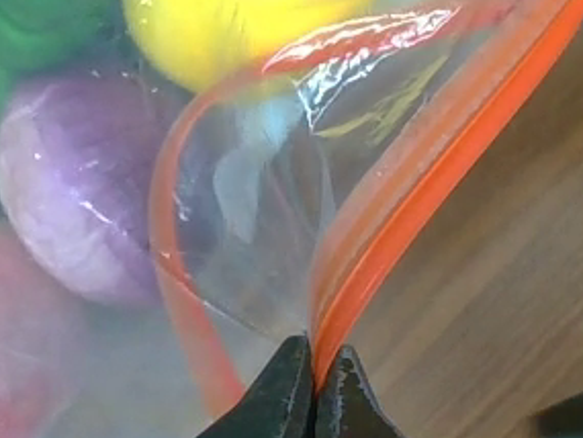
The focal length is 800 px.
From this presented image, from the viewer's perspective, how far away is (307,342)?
5.48 inches

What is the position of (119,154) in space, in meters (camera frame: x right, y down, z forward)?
(-0.048, -0.018, 0.233)

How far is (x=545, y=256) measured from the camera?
32.3 cm

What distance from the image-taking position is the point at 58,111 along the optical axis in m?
0.231

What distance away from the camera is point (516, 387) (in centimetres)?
33.6

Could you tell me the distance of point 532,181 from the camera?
0.315m

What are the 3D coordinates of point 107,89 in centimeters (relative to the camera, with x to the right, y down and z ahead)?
(-5.2, -3.7, 23.5)

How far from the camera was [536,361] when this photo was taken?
0.334 metres

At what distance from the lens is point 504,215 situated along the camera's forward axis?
0.317m

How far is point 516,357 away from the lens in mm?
332

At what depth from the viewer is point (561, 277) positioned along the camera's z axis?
32.6cm
